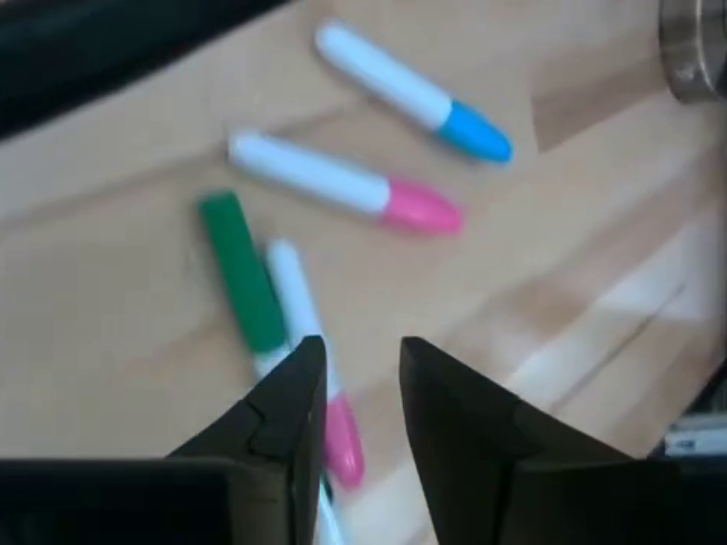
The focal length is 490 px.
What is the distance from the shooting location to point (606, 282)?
0.913ft

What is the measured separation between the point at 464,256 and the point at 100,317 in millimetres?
136

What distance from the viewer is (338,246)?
161 millimetres

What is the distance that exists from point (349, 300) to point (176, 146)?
7.4 centimetres

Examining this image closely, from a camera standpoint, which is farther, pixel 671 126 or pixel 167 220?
pixel 671 126

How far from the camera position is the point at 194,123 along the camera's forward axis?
0.416 ft

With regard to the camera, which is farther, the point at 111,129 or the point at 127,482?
the point at 111,129

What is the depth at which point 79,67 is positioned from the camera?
108mm

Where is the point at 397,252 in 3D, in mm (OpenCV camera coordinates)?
(12, -7, 178)

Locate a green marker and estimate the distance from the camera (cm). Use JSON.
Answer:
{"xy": [241, 276], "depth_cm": 13.2}

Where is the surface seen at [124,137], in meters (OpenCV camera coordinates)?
(-0.059, -0.034, 0.117)

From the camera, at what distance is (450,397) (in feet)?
0.255

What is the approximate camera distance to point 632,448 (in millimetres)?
333

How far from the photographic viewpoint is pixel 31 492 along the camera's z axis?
0.109ft

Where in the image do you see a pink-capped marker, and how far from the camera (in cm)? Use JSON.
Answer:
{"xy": [338, 433], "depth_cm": 15.8}

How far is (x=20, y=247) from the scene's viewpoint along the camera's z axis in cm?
10.5

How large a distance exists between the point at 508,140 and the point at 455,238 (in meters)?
0.042

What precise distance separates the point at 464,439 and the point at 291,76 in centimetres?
11.4

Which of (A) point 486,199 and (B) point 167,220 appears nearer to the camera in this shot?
(B) point 167,220
